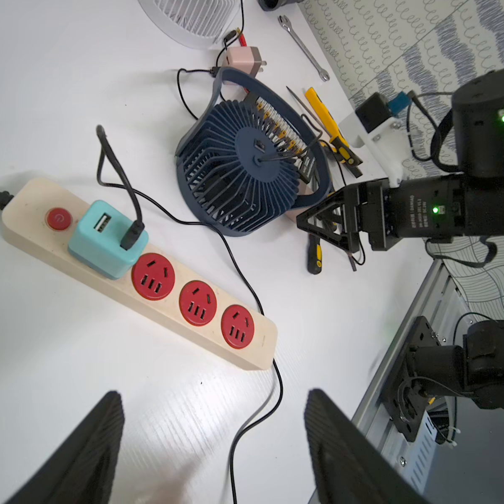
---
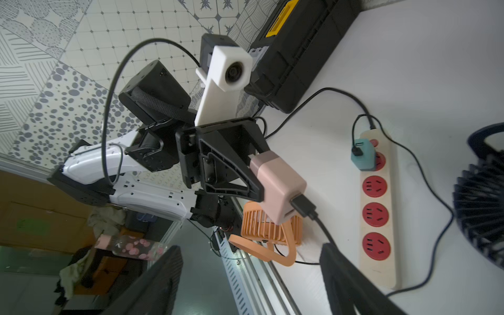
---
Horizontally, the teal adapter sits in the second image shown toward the right.
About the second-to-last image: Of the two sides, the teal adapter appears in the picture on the left.
